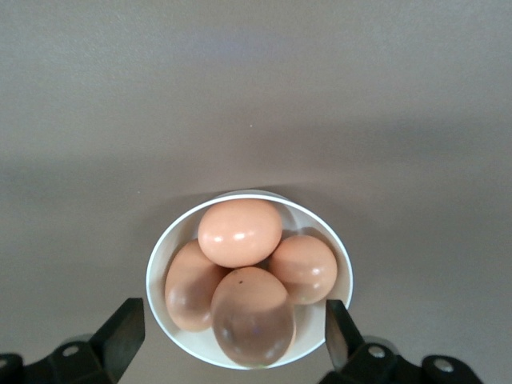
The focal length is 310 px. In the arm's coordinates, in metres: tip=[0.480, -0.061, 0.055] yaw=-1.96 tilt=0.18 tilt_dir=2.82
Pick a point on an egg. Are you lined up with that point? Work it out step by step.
Egg: at (241, 230)
Spot straight below the gripper: (237, 305)
Error right in the image: about 0.003 m
Error up in the image: about 0.036 m
Image right, in the arm's axes = (cos(yaw), sin(yaw)) = (cos(-1.96), sin(-1.96)) = (-0.379, -0.925)
Image up, in the arm's axes = (-sin(yaw), cos(yaw)) = (0.925, -0.379)
Move = error right * image right + error up * image up = 0.003 * (-0.379, -0.925) + 0.036 * (0.925, -0.379) = (0.032, -0.016) m
Target = tip + move = (0.480, -0.061) + (0.032, -0.016) = (0.512, -0.077) m
Length of the move = sqrt(0.032^2 + (-0.016)^2) = 0.036 m
Lined up (within 0.02 m)? 0.036 >= 0.02, so no
